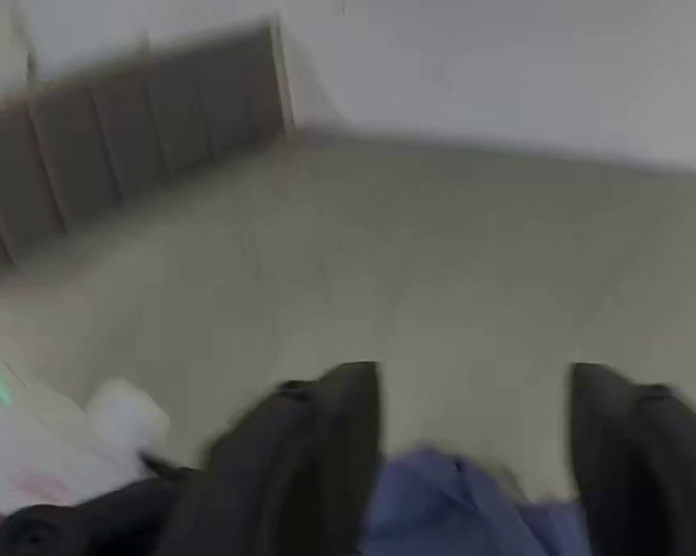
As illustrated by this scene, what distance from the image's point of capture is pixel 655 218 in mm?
699

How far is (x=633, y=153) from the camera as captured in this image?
901mm

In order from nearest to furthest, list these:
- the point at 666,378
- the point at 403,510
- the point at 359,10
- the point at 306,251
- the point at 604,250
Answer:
the point at 403,510 → the point at 666,378 → the point at 604,250 → the point at 306,251 → the point at 359,10

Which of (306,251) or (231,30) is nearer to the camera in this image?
(306,251)

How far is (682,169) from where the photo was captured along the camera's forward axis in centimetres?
83.9

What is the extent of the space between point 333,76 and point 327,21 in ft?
0.570

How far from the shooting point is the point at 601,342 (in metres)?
0.501

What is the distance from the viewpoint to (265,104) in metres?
1.396

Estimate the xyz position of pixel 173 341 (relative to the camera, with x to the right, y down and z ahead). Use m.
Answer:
(-0.257, 0.099, 0.655)

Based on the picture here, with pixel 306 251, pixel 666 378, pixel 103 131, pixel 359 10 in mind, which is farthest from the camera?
pixel 359 10

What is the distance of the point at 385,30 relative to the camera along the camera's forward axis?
1132mm

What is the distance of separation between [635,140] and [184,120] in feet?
3.868

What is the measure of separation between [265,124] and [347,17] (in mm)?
431

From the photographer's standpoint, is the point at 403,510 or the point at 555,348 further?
the point at 555,348

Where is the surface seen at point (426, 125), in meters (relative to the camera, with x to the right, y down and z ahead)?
(0.212, -0.427, 1.222)

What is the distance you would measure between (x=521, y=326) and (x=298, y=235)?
1.501ft

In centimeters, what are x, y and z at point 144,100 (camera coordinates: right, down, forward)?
(-55.0, -42.0, 107.6)

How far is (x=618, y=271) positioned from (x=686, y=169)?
50.3cm

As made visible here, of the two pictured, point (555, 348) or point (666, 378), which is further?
point (555, 348)

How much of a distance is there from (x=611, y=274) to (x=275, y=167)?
0.896m

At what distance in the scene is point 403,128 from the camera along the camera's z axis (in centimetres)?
127.1

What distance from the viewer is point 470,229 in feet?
2.570

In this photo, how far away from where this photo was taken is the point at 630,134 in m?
0.883
